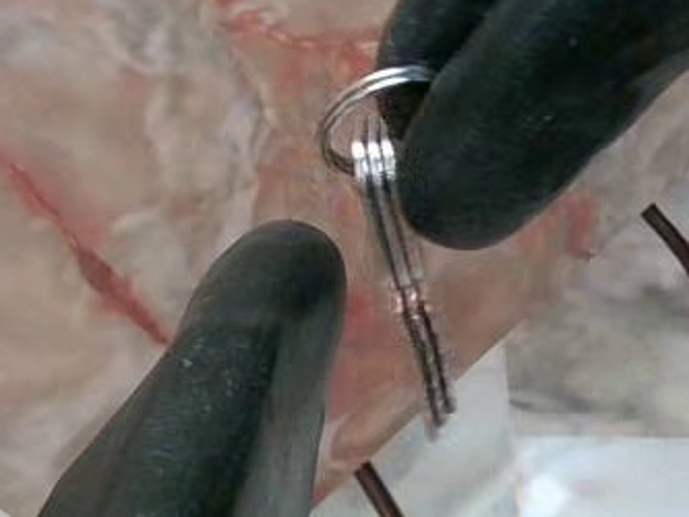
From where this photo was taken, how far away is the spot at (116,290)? 0.55 meters
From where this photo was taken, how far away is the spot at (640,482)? 0.89 meters
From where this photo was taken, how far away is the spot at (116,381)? 0.58 meters
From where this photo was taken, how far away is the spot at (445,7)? 0.09 meters
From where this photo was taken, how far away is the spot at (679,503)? 0.86 meters
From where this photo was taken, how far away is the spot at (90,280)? 0.54 meters
